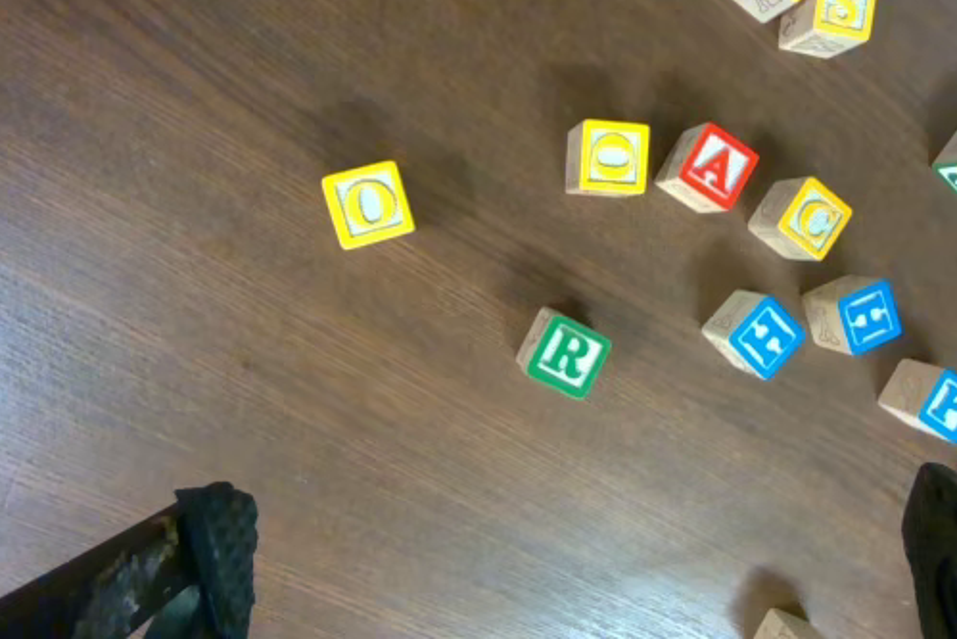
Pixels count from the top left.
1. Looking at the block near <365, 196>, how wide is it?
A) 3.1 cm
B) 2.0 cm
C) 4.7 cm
A)
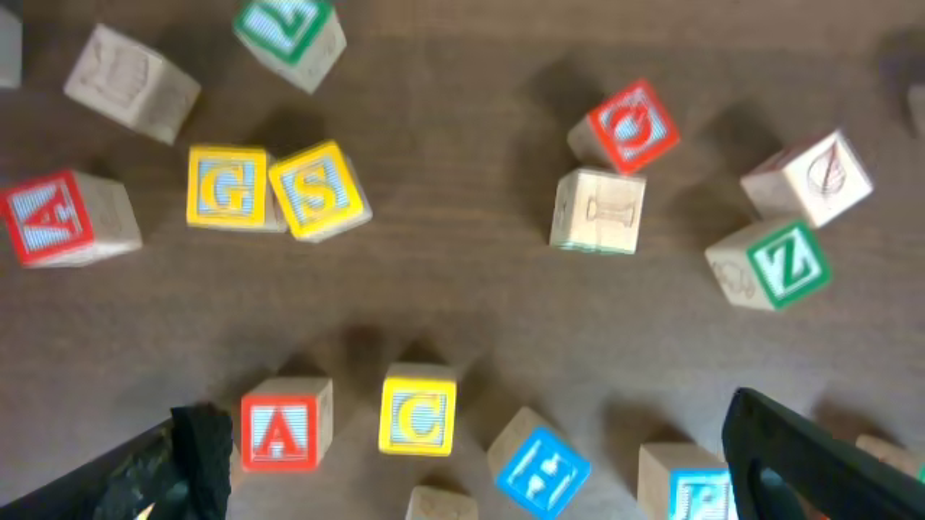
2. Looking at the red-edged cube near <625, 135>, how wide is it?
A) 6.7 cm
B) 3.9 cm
B)
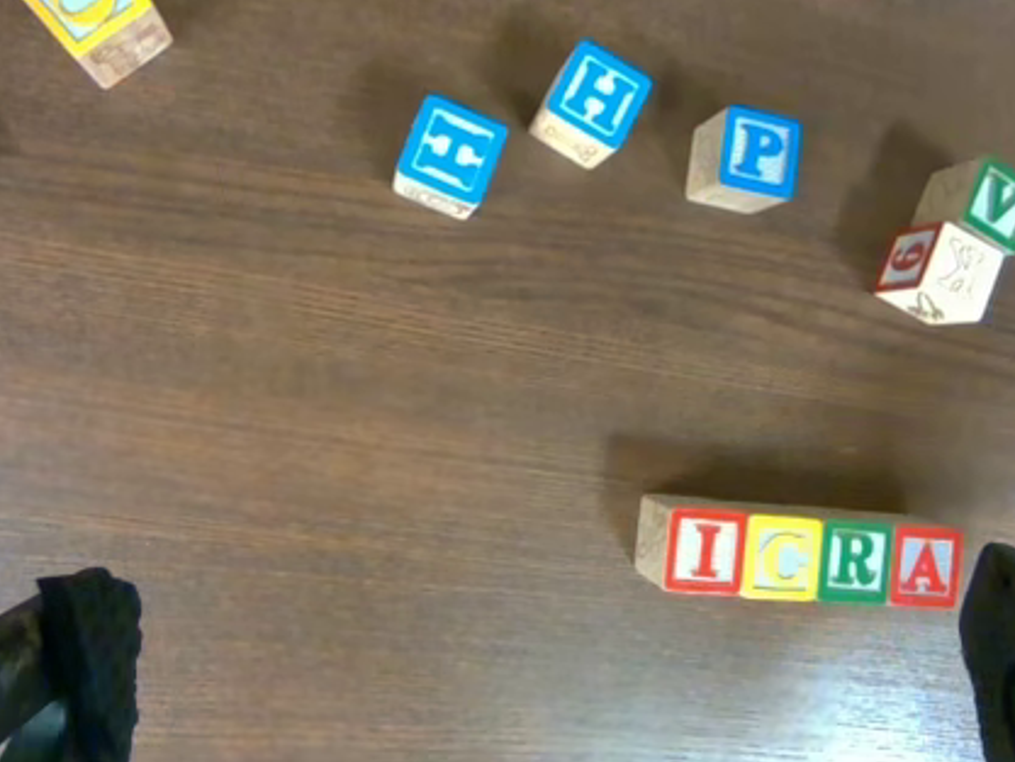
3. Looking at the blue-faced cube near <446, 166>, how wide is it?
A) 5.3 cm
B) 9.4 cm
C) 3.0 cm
C)
